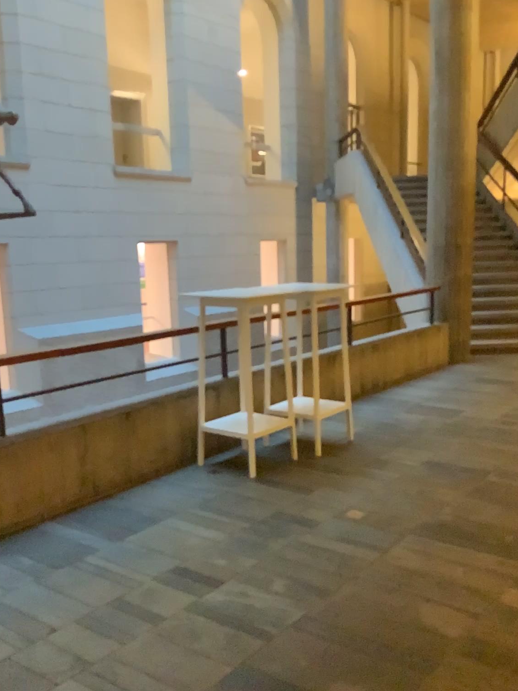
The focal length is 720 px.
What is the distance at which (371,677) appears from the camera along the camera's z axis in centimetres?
245

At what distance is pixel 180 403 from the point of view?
190 inches

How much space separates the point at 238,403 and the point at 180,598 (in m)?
1.88

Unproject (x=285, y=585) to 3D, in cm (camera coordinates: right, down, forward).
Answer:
(12, 106, 313)

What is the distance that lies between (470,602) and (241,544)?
1174mm

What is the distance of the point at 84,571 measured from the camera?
3346 mm

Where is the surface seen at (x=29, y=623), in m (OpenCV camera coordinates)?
(-0.93, 1.12, 2.90)

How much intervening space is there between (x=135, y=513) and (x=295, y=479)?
1036 mm

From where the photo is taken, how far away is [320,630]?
276cm

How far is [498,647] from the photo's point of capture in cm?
260

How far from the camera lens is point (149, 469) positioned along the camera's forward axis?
15.3ft

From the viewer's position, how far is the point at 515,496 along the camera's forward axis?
4073 millimetres

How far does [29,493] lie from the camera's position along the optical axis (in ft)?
13.1

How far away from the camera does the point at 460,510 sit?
3911 mm

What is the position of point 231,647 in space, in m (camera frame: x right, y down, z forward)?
(-0.10, 1.14, 2.67)
